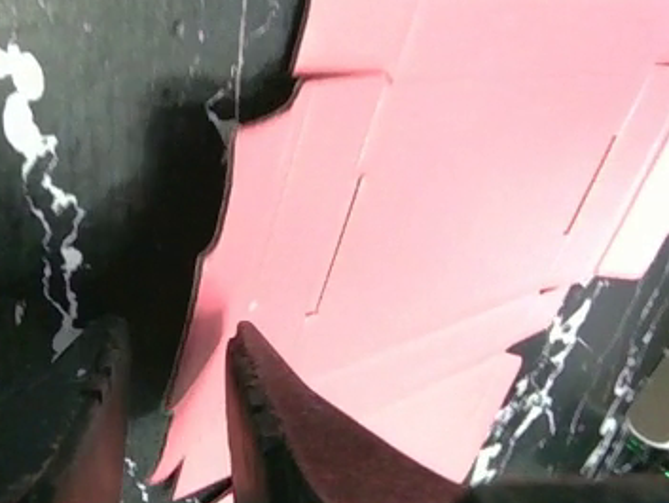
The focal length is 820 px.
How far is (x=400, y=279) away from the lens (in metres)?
0.21

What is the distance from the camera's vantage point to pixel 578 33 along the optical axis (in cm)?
21.7

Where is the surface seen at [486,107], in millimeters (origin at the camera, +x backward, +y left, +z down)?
(-200, -34, -34)

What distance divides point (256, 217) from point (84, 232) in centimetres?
3.6

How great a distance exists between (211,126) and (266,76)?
13 mm

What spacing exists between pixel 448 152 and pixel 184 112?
8.2 centimetres

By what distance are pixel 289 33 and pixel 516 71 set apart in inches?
3.10

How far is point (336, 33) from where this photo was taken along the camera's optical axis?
0.486ft

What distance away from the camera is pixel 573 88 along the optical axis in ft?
0.76

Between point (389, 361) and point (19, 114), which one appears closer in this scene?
point (19, 114)

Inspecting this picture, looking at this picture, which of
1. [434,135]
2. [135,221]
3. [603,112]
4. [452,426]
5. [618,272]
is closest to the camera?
[135,221]

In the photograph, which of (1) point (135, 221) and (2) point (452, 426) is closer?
(1) point (135, 221)

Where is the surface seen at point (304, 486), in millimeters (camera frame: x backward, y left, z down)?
(-70, 3, 20)

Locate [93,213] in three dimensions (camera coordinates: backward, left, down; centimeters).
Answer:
(-12.8, 3.9, -0.6)

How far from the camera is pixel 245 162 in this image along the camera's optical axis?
0.14 metres

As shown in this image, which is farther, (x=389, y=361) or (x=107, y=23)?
(x=389, y=361)

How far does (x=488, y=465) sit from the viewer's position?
367 mm

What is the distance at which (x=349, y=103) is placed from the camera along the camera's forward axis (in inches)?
6.26

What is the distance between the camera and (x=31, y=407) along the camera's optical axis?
9.1 cm

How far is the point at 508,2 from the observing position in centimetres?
18.6

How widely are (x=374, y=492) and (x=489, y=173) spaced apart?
185 mm

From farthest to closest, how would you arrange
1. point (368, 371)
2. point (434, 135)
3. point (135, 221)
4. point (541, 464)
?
point (541, 464)
point (368, 371)
point (434, 135)
point (135, 221)
